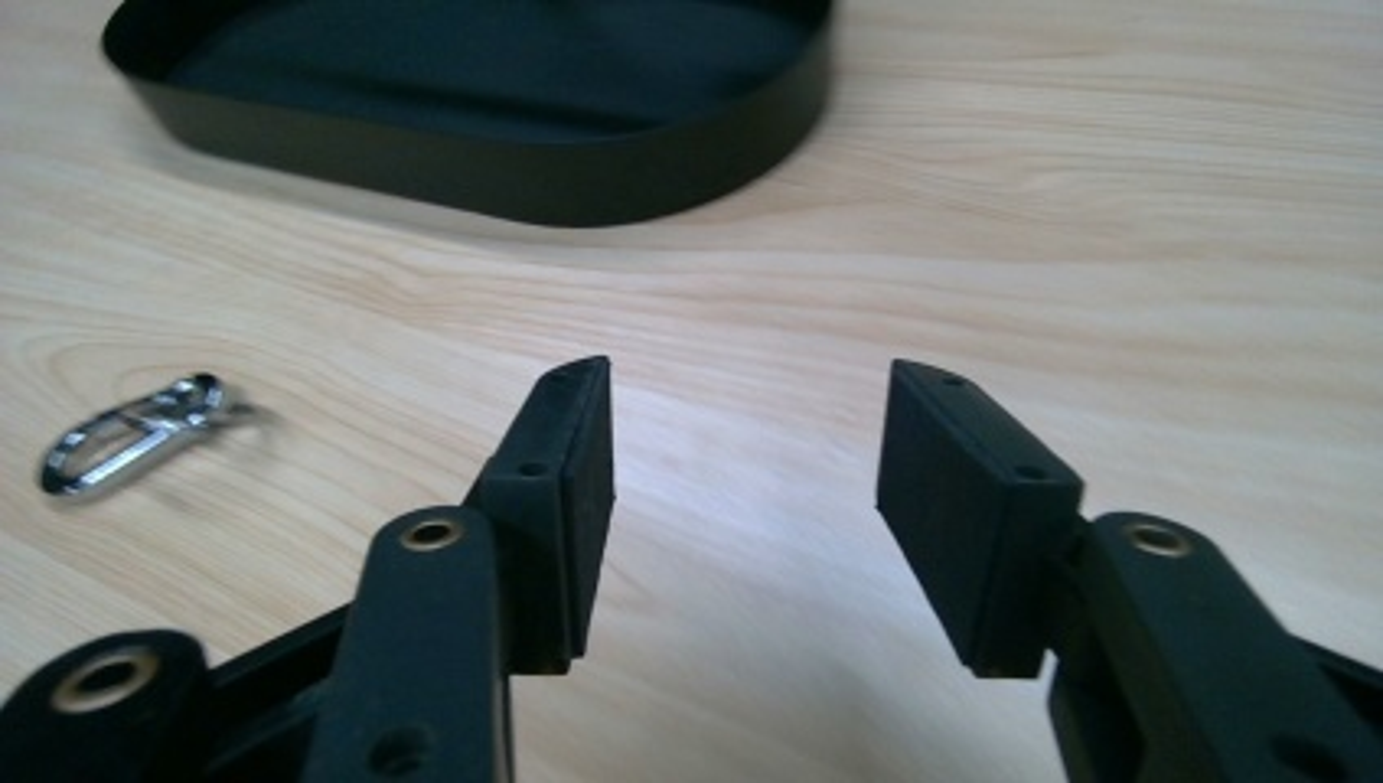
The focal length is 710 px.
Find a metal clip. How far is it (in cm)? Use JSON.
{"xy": [145, 429], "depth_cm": 18.0}
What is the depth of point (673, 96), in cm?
25.0
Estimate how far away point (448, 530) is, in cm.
7.0
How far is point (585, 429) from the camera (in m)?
0.085
